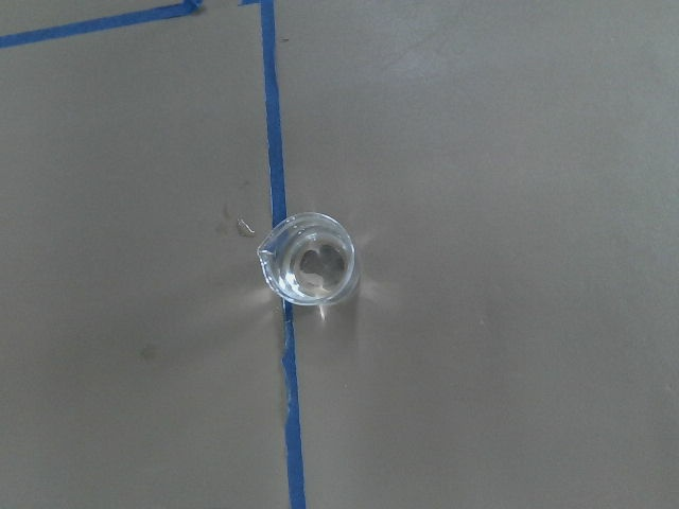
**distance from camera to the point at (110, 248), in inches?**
13.4in

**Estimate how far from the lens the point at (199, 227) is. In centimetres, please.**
33.5cm

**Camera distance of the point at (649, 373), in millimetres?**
285mm

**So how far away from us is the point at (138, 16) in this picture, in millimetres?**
364mm

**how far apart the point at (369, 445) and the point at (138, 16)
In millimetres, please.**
345mm

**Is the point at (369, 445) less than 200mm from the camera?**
No

